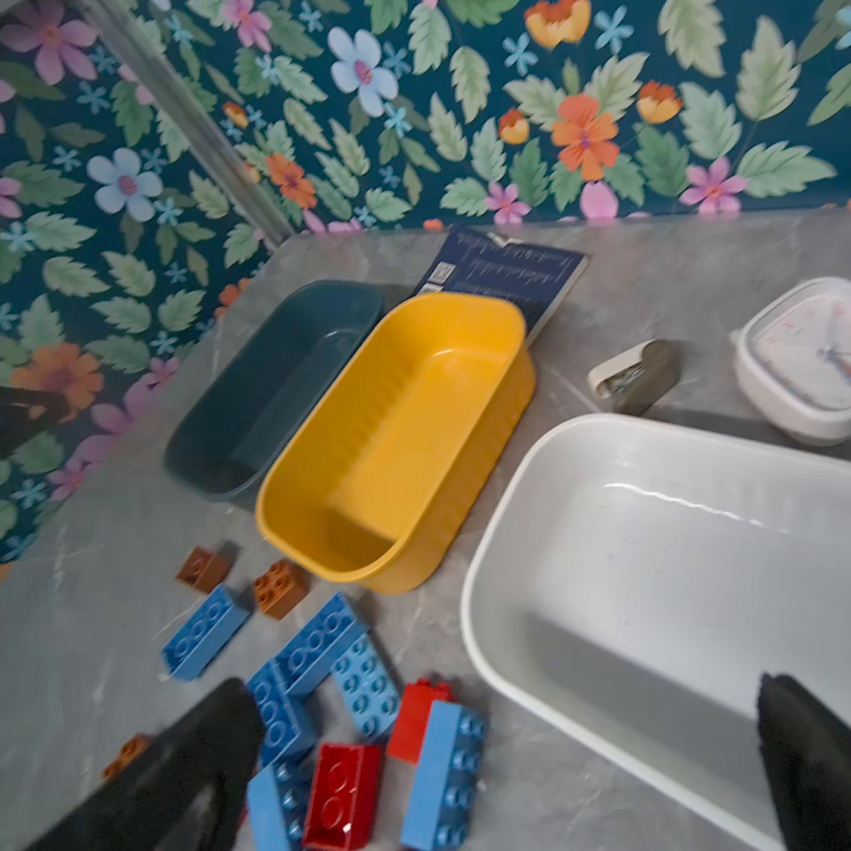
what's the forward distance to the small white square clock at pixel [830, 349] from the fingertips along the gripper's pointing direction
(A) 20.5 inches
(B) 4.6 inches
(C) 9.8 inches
C

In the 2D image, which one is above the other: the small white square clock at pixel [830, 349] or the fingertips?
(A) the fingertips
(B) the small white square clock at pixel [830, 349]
B

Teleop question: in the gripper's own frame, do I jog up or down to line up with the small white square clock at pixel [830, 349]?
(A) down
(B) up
A

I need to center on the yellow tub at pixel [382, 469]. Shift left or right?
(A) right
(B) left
B

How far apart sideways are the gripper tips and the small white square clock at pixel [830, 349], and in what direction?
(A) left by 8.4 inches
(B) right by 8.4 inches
B

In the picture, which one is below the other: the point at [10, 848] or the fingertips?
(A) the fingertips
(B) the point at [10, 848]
B

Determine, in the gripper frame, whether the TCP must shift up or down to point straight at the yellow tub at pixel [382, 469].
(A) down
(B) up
A

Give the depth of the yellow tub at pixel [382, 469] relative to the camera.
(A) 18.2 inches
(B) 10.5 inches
A

